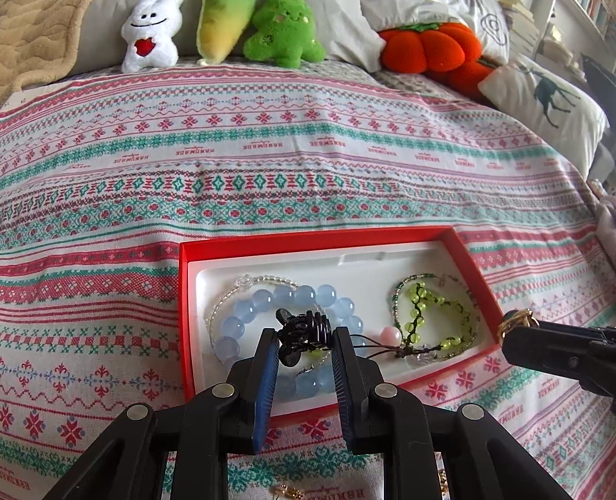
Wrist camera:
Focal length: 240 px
* **the white insert at pixel (346, 269) z distance from camera (mm):** 172
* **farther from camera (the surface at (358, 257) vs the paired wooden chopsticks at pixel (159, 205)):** not in the image
* **the surface at (135, 156)/the surface at (427, 57) farther from lens:** surface at (427, 57)
* **pixel of the patterned bedspread:** (269, 153)
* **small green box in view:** false
